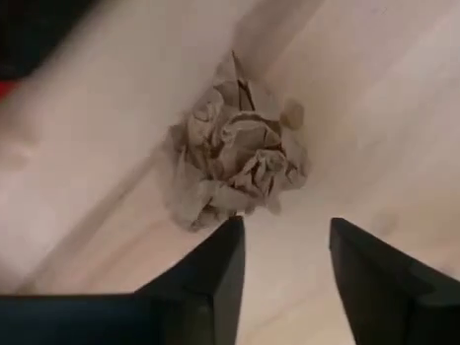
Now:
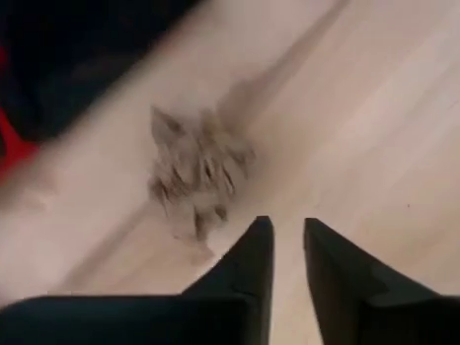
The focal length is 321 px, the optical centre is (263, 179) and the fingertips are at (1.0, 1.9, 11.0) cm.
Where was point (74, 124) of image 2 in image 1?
[51, 59]
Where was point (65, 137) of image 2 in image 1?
[43, 73]
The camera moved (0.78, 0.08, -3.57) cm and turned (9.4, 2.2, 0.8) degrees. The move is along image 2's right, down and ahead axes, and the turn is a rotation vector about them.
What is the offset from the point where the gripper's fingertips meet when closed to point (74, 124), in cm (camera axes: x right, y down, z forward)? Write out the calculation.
Same point in image 1: (51, 59)
Lens distortion: small
With the camera's turn undone = (51, 59) rotated by (-9.4, -2.2, -0.8) degrees = (42, 117)
Shift in x = 42 − 74 = -32 px
Pixels from centre = 42 − 263 = -221 px
Depth = (focal length × move right − pixels from centre × move ahead) ÷ shift = (321 × 0.78 − (-221) × (-3.57)) ÷ (-32) = (250.38 − 788.97) ÷ (-32) = -538.59 ÷ (-32) = 16.8 cm
Right of the camera = (x − centre x) × depth ÷ focal length = (74 − 263) × 16.8 ÷ 321 = -9.9 cm
Down from the camera = (y − centre y) × depth ÷ focal length = (124 − 179) × 16.8 ÷ 321 = -2.9 cm
Offset = (right, down, depth) − fingertips = (-9.9, -2.9, 16.8) − (1.0, 1.9, 11.0) = (-10.9, -4.8, 5.8) cm
Between the fingers? no
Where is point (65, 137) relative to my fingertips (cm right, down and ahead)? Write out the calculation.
Same point in image 1: (43, 73)
Lens distortion: small
With the camera's turn undone = (43, 73) rotated by (-9.4, -2.2, -0.8) degrees = (32, 130)
Shift in x = 32 − 65 = -33 px
Pixels from centre = 32 − 263 = -231 px
Depth = (focal length × move right − pixels from centre × move ahead) ÷ shift = (321 × 0.78 − (-231) × (-3.57)) ÷ (-33) = (250.38 − 824.67) ÷ (-33) = -574.29 ÷ (-33) = 17.4 cm
Right of the camera = (x − centre x) × depth ÷ focal length = (65 − 263) × 17.4 ÷ 321 = -10.7 cm
Down from the camera = (y − centre y) × depth ÷ focal length = (137 − 179) × 17.4 ÷ 321 = -2.3 cm
Offset = (right, down, depth) − fingertips = (-10.7, -2.3, 17.4) − (1.0, 1.9, 11.0) = (-11.7, -4.2, 6.4) cm
Between the fingers? no
